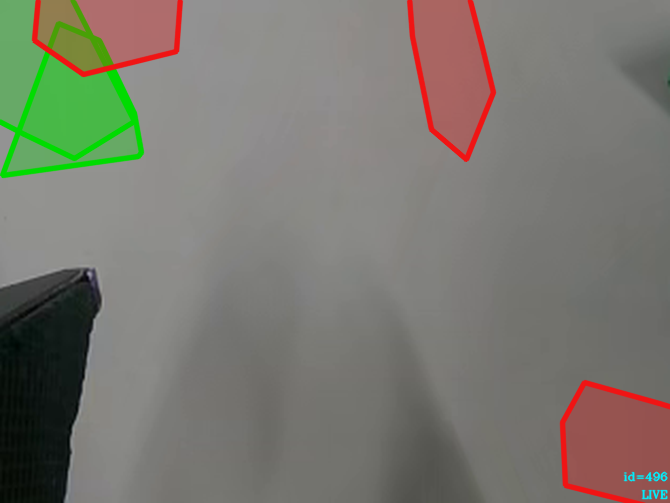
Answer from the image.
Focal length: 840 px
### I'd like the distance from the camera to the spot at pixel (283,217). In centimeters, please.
16.0 cm or so.

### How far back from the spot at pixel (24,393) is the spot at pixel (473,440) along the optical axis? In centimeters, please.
Something like 6.1 cm.

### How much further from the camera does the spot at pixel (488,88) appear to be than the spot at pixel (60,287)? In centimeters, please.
Roughly 10.7 cm farther from the camera.

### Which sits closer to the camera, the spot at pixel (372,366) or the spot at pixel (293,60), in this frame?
The closer one is the spot at pixel (372,366).

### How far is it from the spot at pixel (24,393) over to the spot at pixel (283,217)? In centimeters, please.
Roughly 8.8 cm.

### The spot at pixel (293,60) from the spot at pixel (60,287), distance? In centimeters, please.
11.3 cm

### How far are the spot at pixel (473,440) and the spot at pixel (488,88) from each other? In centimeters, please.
Estimated: 9.4 cm.

